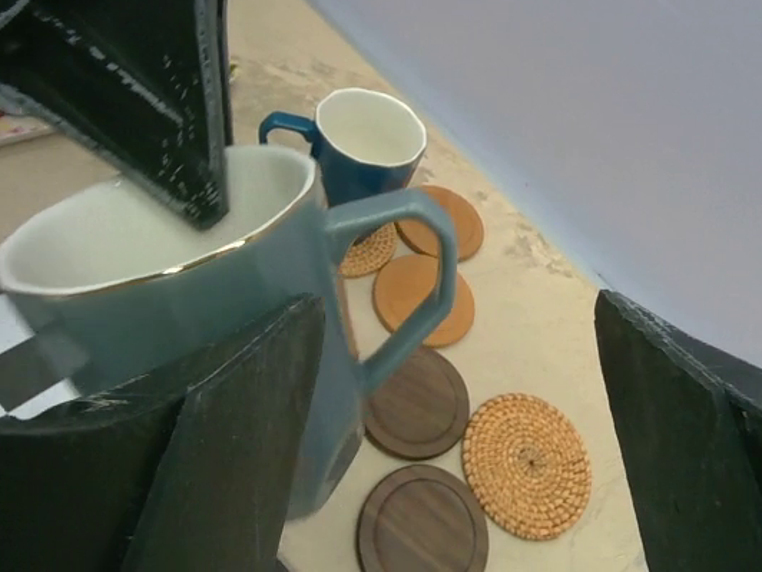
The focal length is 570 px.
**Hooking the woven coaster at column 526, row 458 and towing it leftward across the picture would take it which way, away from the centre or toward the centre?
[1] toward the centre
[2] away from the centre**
1

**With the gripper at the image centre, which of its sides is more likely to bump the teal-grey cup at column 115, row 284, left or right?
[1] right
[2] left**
2

